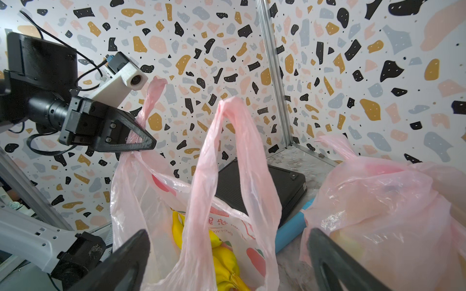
1. How far forward of the tool tip is the blue tube located at (x=293, y=227), along the tool axis?
194 mm
2. L/R offset to the thin pink plastic bag located at (x=379, y=207) from the tips?
Right 207 mm
3. Tell me the along-axis distance from the gripper's tips to the thin pink plastic bag located at (x=379, y=207).
105 mm
4. What's the remaining forward stroke to the black case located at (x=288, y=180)?
315 mm
5. distance left right from fingers to the black case?
Right 167 mm
6. left shift needed to align gripper with the blue tube located at (x=293, y=227)?
No
